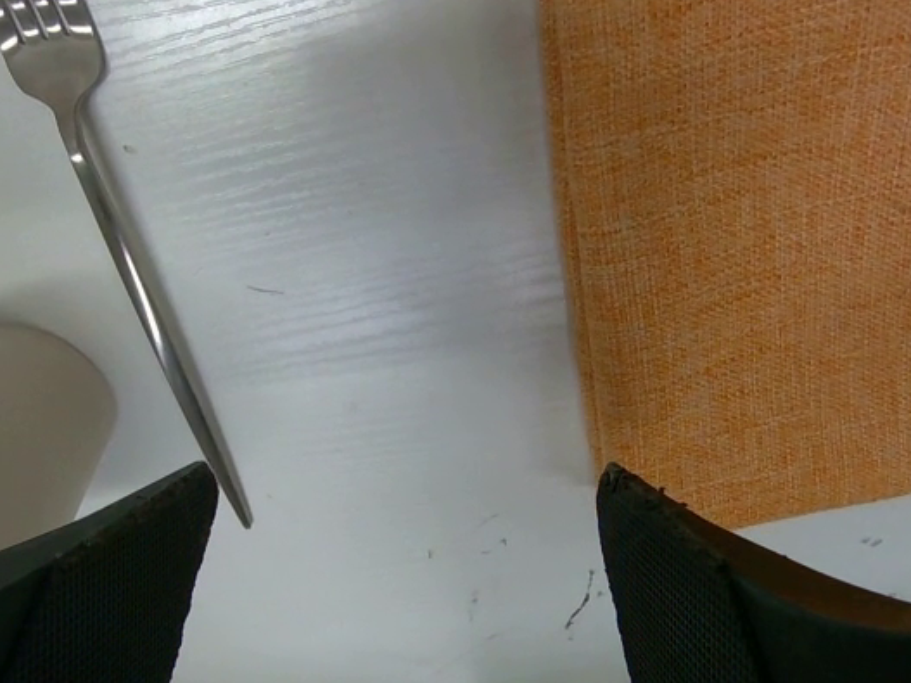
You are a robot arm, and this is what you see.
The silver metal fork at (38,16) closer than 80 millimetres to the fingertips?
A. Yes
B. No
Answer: B
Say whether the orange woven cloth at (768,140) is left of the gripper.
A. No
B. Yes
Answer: A
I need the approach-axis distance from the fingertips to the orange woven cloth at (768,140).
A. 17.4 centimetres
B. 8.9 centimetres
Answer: B
